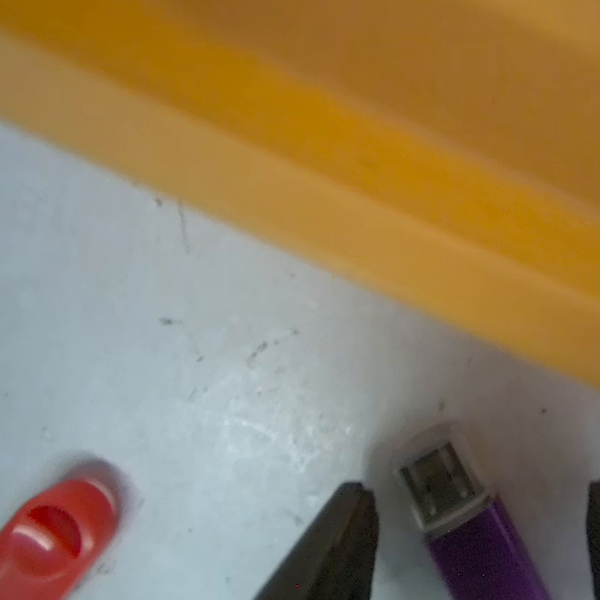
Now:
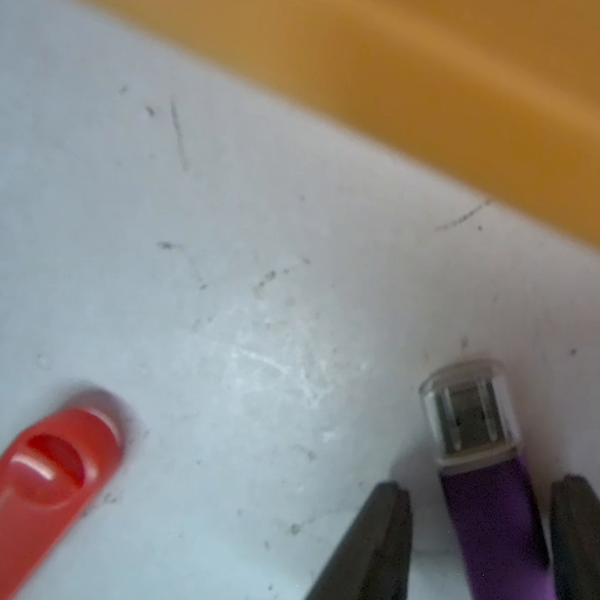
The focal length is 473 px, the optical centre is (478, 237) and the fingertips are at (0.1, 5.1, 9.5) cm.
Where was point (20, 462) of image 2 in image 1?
[20, 533]
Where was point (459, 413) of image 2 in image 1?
[428, 479]
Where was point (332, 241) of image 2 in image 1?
[319, 313]
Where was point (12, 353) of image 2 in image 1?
[18, 427]
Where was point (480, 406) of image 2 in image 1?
[444, 467]
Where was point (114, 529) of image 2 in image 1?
out of view
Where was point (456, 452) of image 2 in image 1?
[433, 517]
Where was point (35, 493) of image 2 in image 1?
[33, 564]
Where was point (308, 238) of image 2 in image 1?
[297, 310]
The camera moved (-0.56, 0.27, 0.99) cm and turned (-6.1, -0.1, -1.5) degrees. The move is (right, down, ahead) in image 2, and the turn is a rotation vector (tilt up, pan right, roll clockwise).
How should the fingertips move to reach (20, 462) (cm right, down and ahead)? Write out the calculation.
Match in image 1: (20, 533)
Lens distortion: small, but non-square pixels can throw off triangulation
Estimated depth ≈ 8.7 cm
Right of the camera ≈ -8.5 cm
Down from the camera ≈ 3.9 cm
From the fingertips = (right, down, depth) − fingertips = (-8.5, 3.9, 8.7) − (0.1, 5.1, 9.5) = (-8.6, -1.2, -0.8) cm
Would the fingertips close on that exact spot? no
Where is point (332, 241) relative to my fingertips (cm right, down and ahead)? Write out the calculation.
Match in image 1: (319, 313)
Lens distortion: small, but non-square pixels can throw off triangulation
Estimated depth ≈ 9.1 cm
Right of the camera = (x − centre x) × depth / focal length = (332 − 478) × 9.1 / 473 = -2.8 cm
Down from the camera = (y − centre y) × depth / focal length = (241 − 237) × 9.1 / 473 = 0.1 cm
From the fingertips = (right, down, depth) − fingertips = (-2.8, 0.1, 9.1) − (0.1, 5.1, 9.5) = (-2.9, -5.0, -0.4) cm
Would the fingertips close on that exact spot? no
